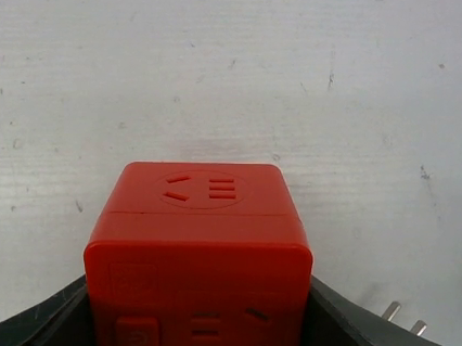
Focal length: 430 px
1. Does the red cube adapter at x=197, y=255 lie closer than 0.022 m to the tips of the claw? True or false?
false
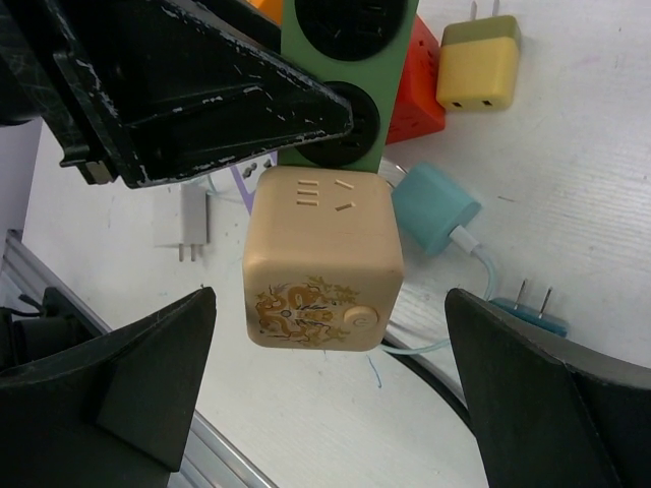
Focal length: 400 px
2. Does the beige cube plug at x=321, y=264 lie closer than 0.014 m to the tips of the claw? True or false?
false
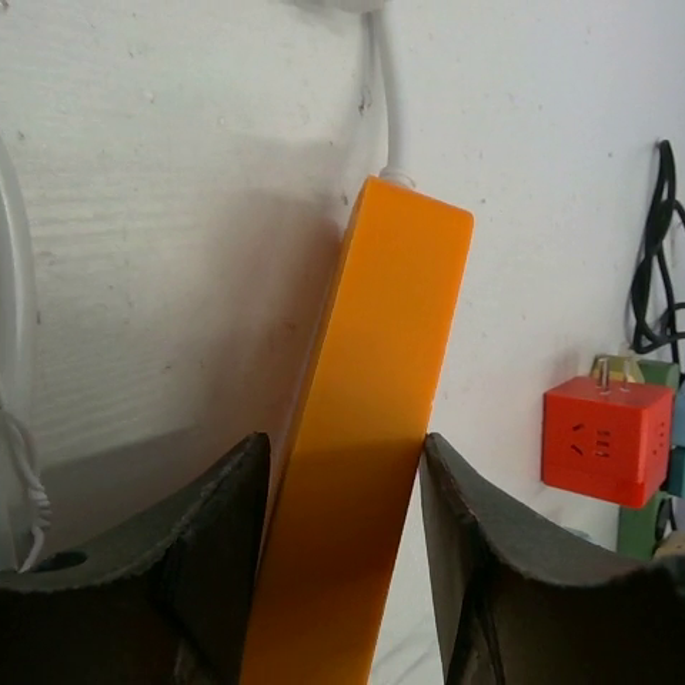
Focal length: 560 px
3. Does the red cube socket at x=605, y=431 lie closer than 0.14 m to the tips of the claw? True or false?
false
